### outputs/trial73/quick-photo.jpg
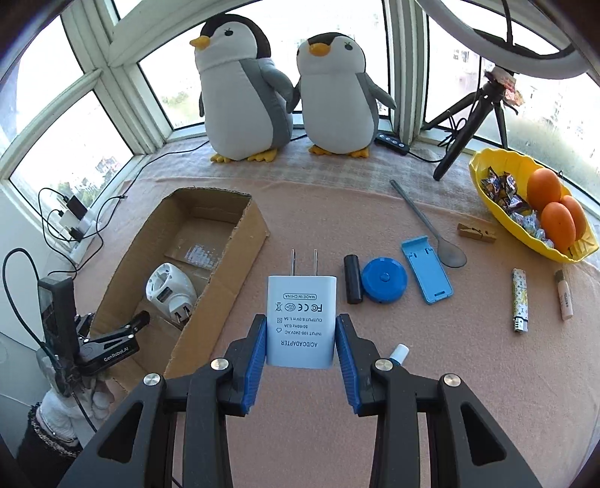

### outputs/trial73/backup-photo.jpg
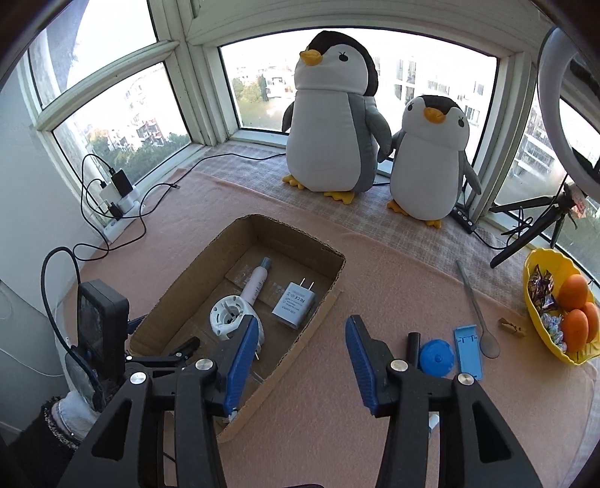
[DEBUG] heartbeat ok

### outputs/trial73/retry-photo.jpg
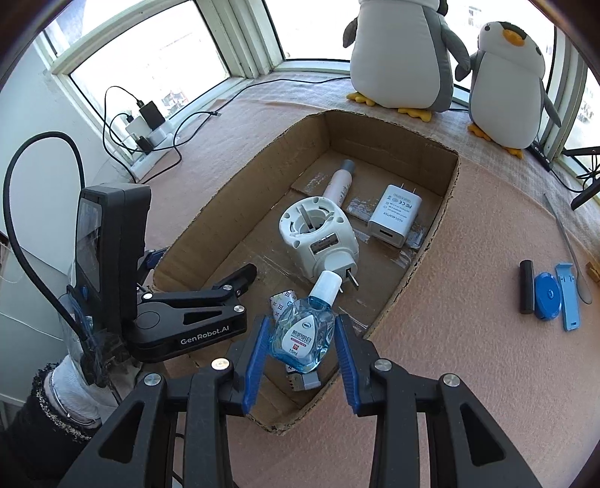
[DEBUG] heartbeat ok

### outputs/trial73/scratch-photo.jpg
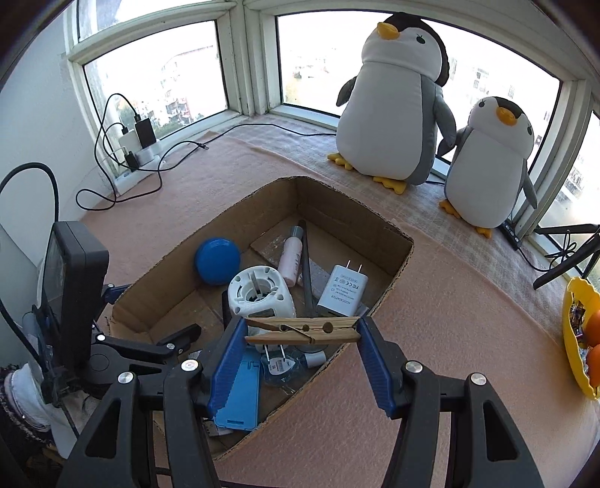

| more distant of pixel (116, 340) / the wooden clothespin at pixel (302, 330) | pixel (116, 340) |
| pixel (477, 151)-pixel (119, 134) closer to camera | pixel (477, 151) |
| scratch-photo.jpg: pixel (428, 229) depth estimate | 11.7 inches |
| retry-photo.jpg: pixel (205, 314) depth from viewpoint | 5.5 inches |
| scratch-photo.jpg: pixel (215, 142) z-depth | 18.8 inches |
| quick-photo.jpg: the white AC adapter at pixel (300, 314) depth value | 4.2 inches |
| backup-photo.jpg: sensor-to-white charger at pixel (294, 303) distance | 10.8 inches |
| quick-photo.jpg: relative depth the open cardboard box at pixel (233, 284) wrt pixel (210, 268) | -1.7 inches |
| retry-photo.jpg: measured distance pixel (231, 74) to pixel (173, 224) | 20.8 inches |
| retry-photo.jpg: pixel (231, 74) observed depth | 19.4 inches |
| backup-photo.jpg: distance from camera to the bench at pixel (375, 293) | 11.9 inches |
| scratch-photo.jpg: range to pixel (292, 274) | 9.0 inches |
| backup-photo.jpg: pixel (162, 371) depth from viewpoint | 7.5 inches |
